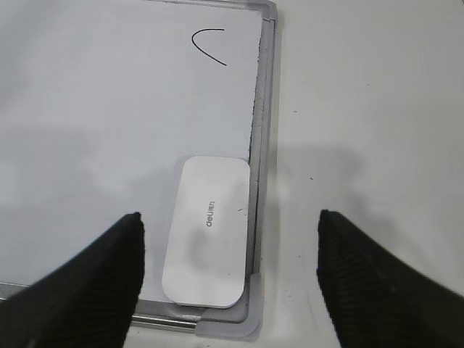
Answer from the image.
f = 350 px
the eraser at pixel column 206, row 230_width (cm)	6.0
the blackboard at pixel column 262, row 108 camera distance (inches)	16.0
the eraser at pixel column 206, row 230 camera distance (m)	0.278
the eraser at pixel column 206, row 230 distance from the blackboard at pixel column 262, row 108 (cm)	18.1
